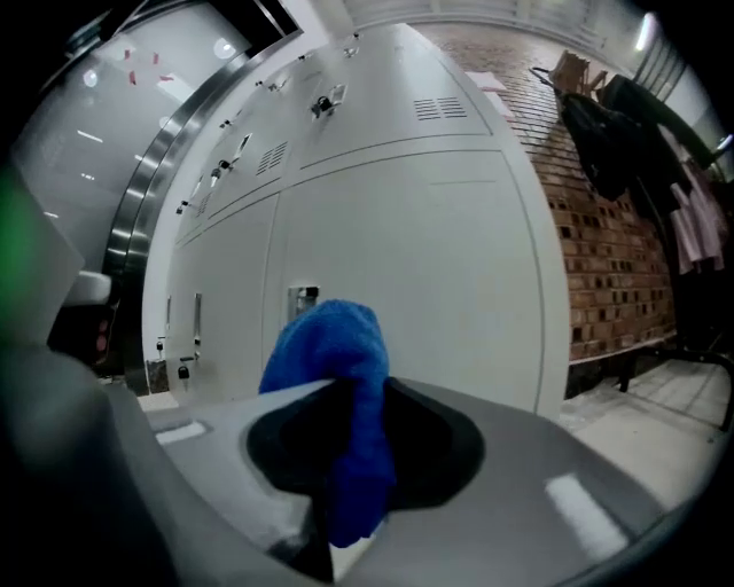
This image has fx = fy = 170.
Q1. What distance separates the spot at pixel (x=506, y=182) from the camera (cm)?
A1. Estimated at 13 cm.

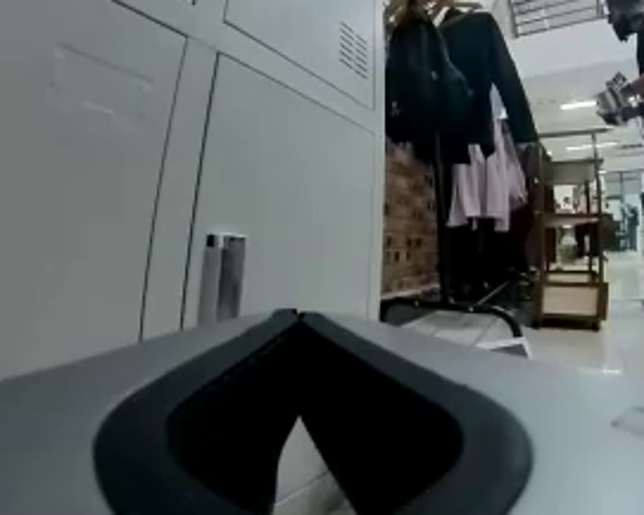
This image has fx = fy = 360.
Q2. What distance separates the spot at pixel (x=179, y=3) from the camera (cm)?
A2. Estimated at 21 cm.

